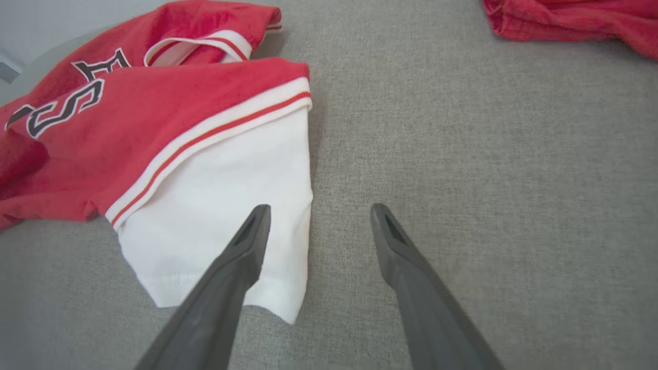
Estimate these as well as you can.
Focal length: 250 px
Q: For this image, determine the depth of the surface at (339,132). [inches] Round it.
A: 6
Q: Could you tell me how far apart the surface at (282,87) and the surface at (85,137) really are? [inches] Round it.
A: 6
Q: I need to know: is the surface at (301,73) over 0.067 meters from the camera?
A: yep
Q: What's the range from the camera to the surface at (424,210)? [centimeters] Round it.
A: 13
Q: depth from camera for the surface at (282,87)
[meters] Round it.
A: 0.14
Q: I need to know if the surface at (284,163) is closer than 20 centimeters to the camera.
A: yep
